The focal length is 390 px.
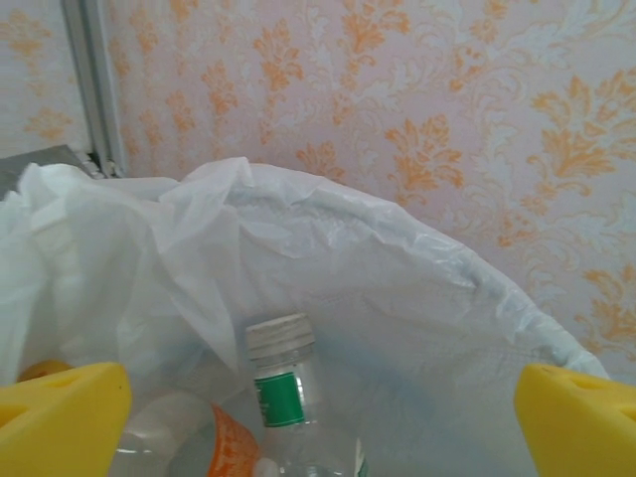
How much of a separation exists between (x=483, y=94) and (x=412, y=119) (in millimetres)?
46

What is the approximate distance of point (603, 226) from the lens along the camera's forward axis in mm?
189

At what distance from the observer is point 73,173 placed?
132 mm

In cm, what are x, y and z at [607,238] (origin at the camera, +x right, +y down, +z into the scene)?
(14.1, 0.2, 19.0)

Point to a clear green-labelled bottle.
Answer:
(282,383)

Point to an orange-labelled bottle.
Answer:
(224,437)

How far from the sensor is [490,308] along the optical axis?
0.182 meters

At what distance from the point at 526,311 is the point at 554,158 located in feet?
0.260

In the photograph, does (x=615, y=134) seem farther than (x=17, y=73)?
No

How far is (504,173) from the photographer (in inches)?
8.38

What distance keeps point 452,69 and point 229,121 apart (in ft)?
0.773

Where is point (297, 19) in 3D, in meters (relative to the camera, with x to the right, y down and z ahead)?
(-0.017, -0.152, 0.272)

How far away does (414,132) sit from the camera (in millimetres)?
242

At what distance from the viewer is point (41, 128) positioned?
550mm

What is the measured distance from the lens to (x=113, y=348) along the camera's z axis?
176 mm

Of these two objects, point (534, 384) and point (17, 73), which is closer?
point (534, 384)

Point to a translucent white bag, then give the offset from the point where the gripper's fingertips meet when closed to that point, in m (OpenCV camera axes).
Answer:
[348, 249], offset (0.013, -0.028, 0.109)

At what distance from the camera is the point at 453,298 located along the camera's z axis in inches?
7.48

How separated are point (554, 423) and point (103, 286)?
15.4 cm

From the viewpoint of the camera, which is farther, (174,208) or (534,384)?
(174,208)
